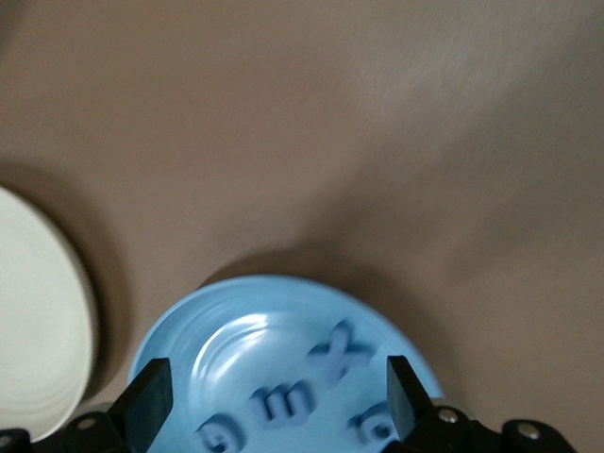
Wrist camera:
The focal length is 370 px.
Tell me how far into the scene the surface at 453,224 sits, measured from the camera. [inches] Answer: 7.8 in
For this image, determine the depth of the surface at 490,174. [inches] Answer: 7.5 in
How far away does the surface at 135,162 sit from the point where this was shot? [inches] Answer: 9.2 in
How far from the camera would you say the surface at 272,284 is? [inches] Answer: 8.2 in
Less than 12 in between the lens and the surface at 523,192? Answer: yes
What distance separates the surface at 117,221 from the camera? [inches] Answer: 9.6 in
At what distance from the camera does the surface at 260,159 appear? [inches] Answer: 8.5 in
